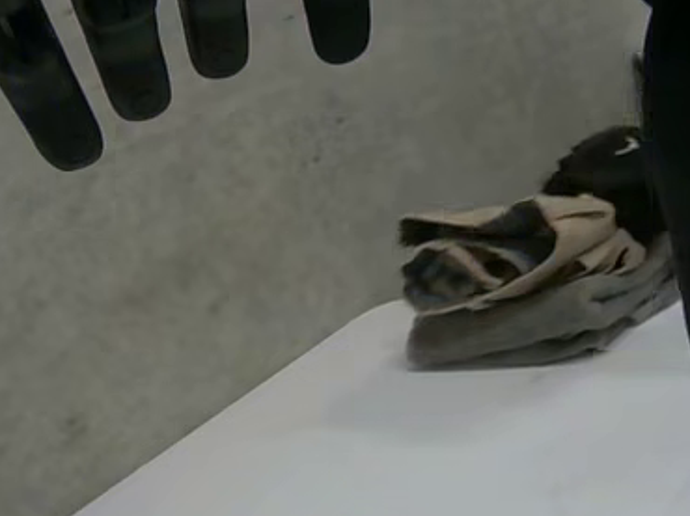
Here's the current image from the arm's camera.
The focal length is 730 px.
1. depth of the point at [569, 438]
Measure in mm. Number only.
456
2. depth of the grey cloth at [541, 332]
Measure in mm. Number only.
558
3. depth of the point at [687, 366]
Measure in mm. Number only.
487
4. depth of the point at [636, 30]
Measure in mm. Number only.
1659
